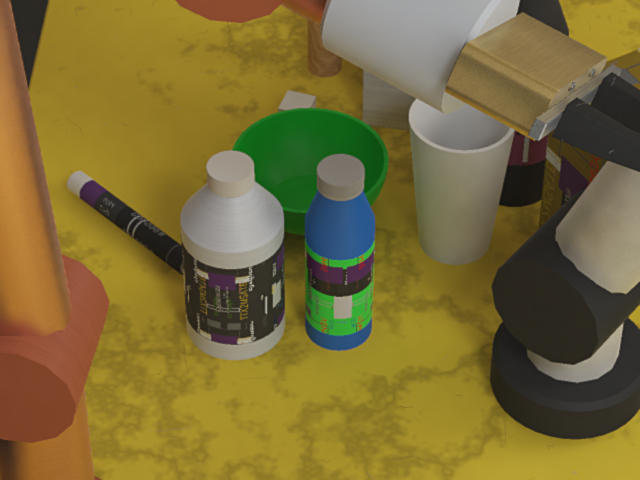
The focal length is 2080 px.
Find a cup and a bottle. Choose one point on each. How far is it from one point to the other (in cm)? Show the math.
Cup: pixel (457, 179), depth ~ 139.1 cm
Bottle: pixel (339, 257), depth ~ 133.8 cm
Difference across the image ~ 9.5 cm
Depth difference = 139.1 - 133.8 = 5.3 cm
Straight-line distance = sqrt(difference across the image**2 + depth difference**2) = sqrt(9.5**2 + 5.3**2) = 10.9 cm
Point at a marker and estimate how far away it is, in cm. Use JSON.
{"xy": [127, 219], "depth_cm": 146.8}
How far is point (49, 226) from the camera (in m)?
1.07
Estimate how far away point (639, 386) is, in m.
1.33
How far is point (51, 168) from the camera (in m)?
1.53
